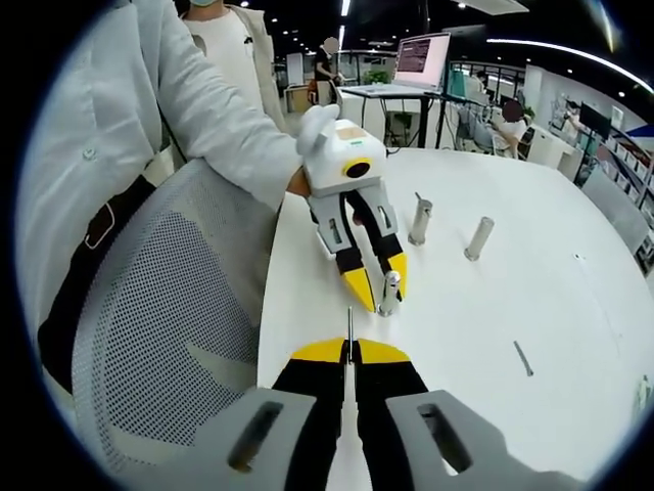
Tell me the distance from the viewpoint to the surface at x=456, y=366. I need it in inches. Around 6.8 in.
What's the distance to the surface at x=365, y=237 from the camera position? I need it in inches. Looks like 12.2 in.
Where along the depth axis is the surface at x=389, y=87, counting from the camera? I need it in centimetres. Estimated at 61.4 cm.
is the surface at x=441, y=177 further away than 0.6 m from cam nope
